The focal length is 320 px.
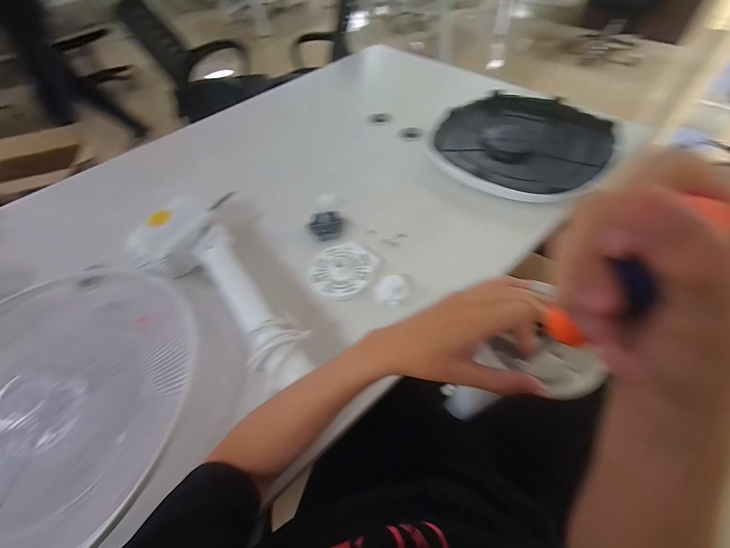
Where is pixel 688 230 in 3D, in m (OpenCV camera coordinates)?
(0.100, -0.013, 0.097)

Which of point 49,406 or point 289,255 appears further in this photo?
point 289,255

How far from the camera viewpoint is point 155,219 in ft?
1.879

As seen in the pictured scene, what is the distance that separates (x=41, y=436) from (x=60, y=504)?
100 millimetres

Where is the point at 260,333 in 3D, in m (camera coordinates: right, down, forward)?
(-0.148, 0.083, 0.447)

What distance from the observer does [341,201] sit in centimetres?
84.2

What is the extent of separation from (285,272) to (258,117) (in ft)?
2.210

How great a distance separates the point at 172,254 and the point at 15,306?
268 mm

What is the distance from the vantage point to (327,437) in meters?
0.424

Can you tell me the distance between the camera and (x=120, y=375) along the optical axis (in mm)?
485

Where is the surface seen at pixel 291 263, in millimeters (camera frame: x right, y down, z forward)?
(-188, -26, 806)

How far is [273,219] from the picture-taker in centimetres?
76.0

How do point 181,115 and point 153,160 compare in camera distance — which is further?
point 181,115

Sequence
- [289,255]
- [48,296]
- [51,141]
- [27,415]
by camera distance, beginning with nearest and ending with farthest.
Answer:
[27,415], [48,296], [289,255], [51,141]

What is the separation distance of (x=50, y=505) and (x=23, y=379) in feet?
0.591

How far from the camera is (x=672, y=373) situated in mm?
135

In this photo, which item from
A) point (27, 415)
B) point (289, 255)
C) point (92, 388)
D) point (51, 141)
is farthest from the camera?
point (51, 141)

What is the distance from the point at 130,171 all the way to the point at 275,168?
24.61 inches

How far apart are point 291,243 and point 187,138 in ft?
2.024

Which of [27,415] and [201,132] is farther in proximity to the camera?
[201,132]

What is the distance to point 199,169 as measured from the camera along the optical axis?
115.6 centimetres

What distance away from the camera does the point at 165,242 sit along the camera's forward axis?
560mm

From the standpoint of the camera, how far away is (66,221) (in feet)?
3.162
